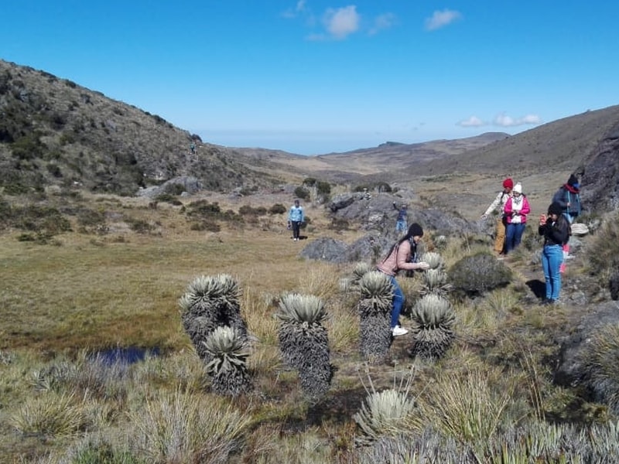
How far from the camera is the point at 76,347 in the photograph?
781cm

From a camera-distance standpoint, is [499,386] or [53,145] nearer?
[499,386]

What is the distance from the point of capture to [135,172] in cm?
3848

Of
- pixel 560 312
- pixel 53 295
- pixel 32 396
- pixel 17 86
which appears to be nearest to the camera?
pixel 32 396

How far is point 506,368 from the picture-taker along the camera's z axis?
5789 mm

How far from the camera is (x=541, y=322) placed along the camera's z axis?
6.91 m

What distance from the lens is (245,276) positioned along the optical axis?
12426 mm

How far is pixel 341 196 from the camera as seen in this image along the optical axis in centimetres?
2834

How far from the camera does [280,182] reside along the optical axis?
59.2 meters

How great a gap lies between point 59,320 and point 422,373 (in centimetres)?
649

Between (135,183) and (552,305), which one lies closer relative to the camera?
(552,305)

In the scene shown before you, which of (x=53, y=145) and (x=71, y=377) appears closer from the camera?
(x=71, y=377)

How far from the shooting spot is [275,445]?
14.8 ft

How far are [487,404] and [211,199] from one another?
91.7ft

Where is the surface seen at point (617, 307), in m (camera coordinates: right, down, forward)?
(3.71, 0.91, 5.53)

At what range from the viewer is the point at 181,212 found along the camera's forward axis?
24638 millimetres

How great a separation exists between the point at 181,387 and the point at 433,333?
319 centimetres

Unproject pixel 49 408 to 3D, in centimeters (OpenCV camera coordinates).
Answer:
(-254, 174, 509)

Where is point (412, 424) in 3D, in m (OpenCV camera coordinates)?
(0.83, 1.54, 3.84)

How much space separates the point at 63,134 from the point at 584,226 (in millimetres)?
37908

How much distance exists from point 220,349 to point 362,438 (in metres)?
2.37

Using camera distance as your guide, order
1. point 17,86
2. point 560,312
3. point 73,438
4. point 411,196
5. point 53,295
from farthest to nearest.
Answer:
point 17,86
point 411,196
point 53,295
point 560,312
point 73,438

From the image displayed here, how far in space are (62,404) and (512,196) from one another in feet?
28.0
